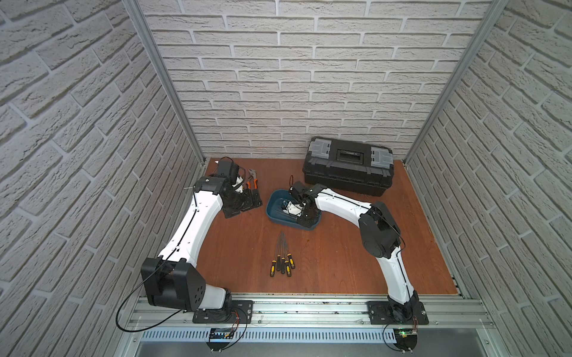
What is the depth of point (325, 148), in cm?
103.7
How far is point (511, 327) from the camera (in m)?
0.674
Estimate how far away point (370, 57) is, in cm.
84.5
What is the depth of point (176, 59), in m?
0.857
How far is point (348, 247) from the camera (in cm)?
91.3
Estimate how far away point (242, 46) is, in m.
0.818
